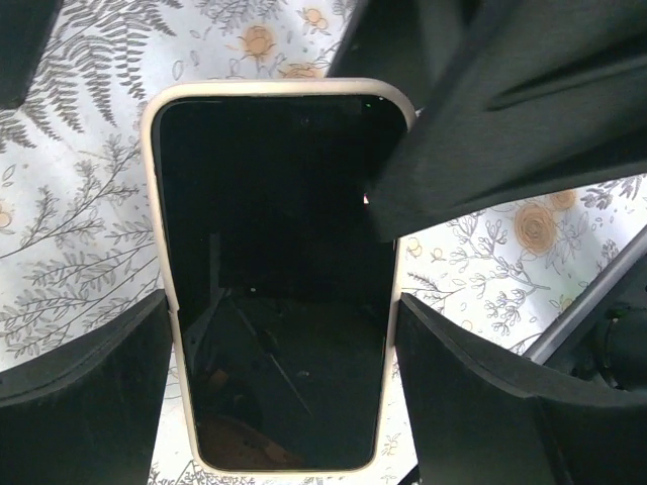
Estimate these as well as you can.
Between pixel 112,172 and the phone near 277,273, the greater distance from the camera belongs to pixel 112,172.
Pixel 529,115 lies at roughly 9.4cm from the camera.
Seen from the camera, pixel 174,61 lies at a depth of 25.4cm.
The z-distance from the camera to pixel 640,68 is 9.2cm.
Pixel 529,115 and the phone near 277,273 are 7.7cm apart.
Looking through the camera, pixel 616,184 is about 37.5cm away.
Pixel 451,110 appears at a camera distance of 9.0cm.
